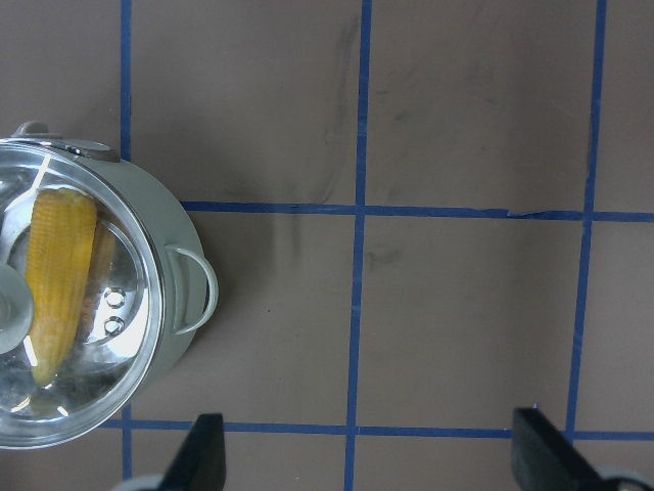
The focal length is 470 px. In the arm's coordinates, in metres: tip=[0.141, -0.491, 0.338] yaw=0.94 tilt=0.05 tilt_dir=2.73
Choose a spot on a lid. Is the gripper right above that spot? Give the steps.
Lid: at (83, 302)
Where the gripper would land: (345, 287)
Gap right in the image: about -0.237 m
Gap up in the image: about 0.000 m
Image right, in the arm's axes = (cos(yaw), sin(yaw)) = (cos(0.94), sin(0.94)) = (0.590, 0.808)
Image up, in the arm's axes = (-sin(yaw), cos(yaw)) = (-0.808, 0.590)
Move = gap right * image right + gap up * image up = -0.237 * (0.590, 0.808) + 0.000 * (-0.808, 0.590) = (-0.140, -0.191) m
New position = tip + move = (0.141, -0.491) + (-0.140, -0.191) = (0.001, -0.682) m
Length of the move = sqrt((-0.140)^2 + (-0.191)^2) = 0.237 m
Lined up (within 0.02 m)? 0.237 >= 0.02, so no
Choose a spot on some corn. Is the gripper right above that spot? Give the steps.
Corn: at (59, 248)
Where the gripper would land: (345, 287)
Gap right in the image: about -0.242 m
Gap up in the image: about 0.050 m
Image right, in the arm's axes = (cos(yaw), sin(yaw)) = (cos(0.94), sin(0.94)) = (0.590, 0.808)
Image up, in the arm's axes = (-sin(yaw), cos(yaw)) = (-0.808, 0.590)
Move = gap right * image right + gap up * image up = -0.242 * (0.590, 0.808) + 0.050 * (-0.808, 0.590) = (-0.183, -0.166) m
New position = tip + move = (0.141, -0.491) + (-0.183, -0.166) = (-0.042, -0.657) m
Length of the move = sqrt((-0.183)^2 + (-0.166)^2) = 0.247 m
Lined up (within 0.02 m)? 0.247 >= 0.02, so no
